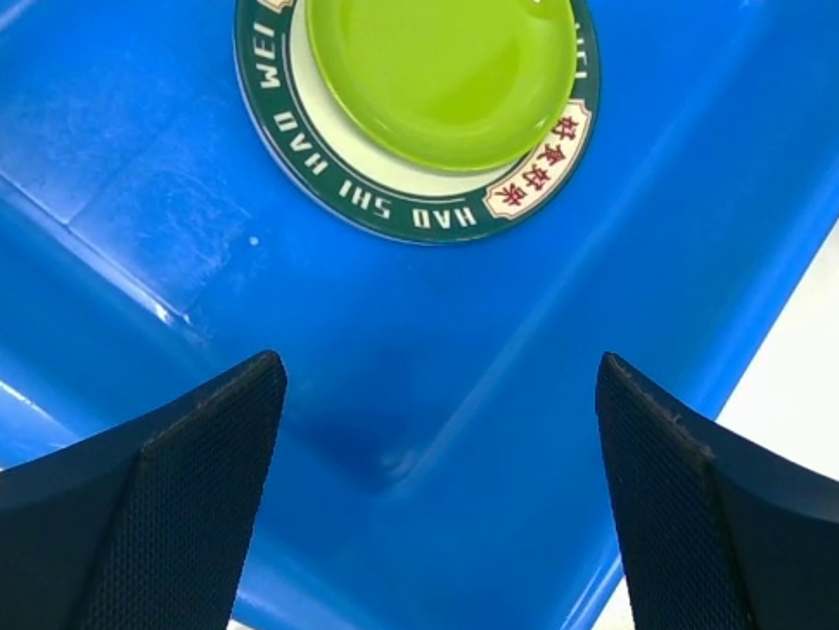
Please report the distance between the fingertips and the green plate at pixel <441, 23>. 26.3 centimetres
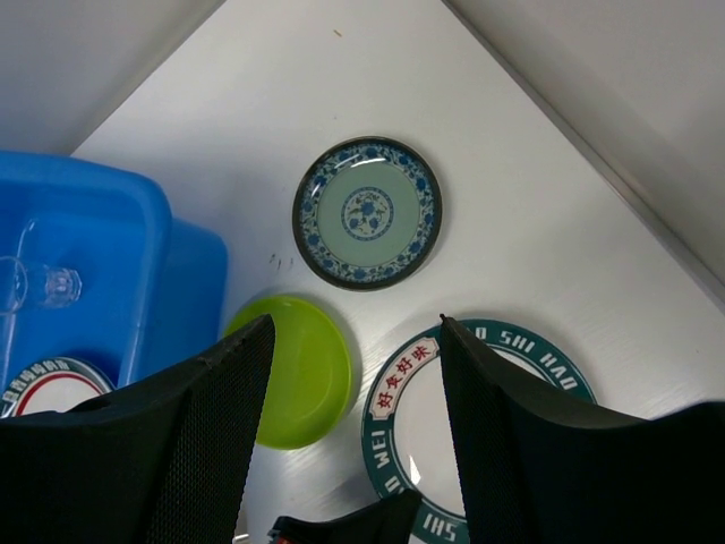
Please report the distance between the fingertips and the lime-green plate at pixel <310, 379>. 31.1 centimetres
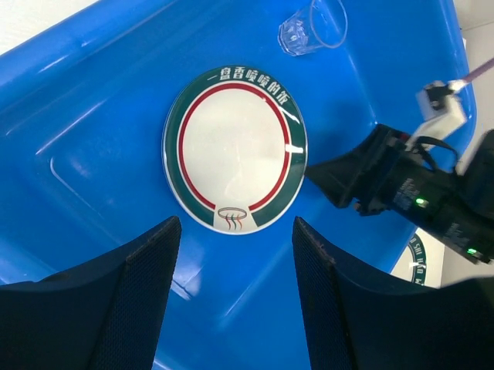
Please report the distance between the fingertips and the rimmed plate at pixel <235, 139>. 23.9 centimetres
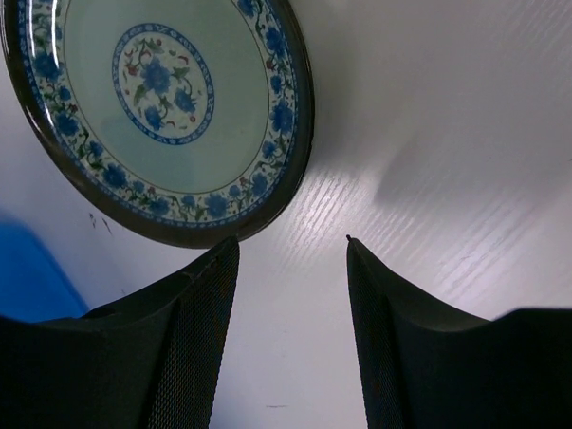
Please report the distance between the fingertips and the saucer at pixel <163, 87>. 9.1 centimetres
